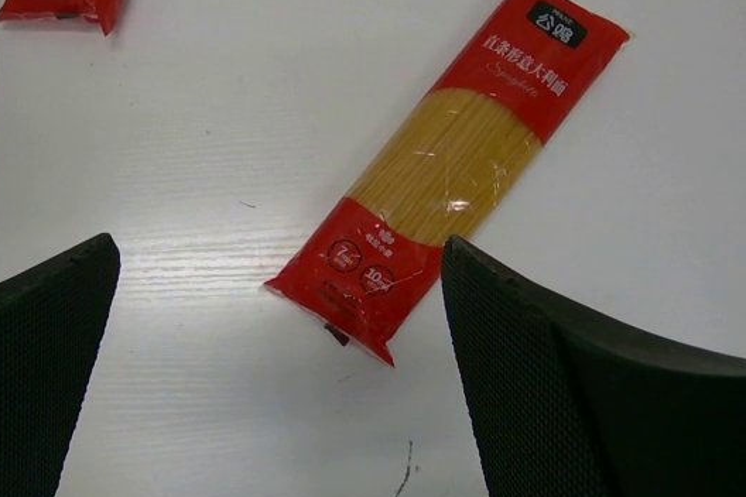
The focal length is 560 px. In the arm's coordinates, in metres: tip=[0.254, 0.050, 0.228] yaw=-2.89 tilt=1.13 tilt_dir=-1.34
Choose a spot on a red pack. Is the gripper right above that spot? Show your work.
Red pack: pixel (488, 116)
Spot straight below the gripper: (281, 289)
Error right in the image ≈ 0.134 m
Error up in the image ≈ 0.110 m
Image right, in the arm's axes = (cos(yaw), sin(yaw)) = (cos(-2.89), sin(-2.89)) = (-0.969, -0.249)
Image up, in the arm's axes = (-sin(yaw), cos(yaw)) = (0.249, -0.969)
Move = error right × image right + error up × image up = 0.134 × (-0.969, -0.249) + 0.110 × (0.249, -0.969) = (-0.102, -0.140) m
Goal = tip + move = (0.254, 0.050) + (-0.102, -0.140) = (0.152, -0.090) m
Length of the move = √((-0.102)² + (-0.140)²) = 0.173 m
Lined up (within 0.02 m)? 0.173 ≥ 0.02, so no
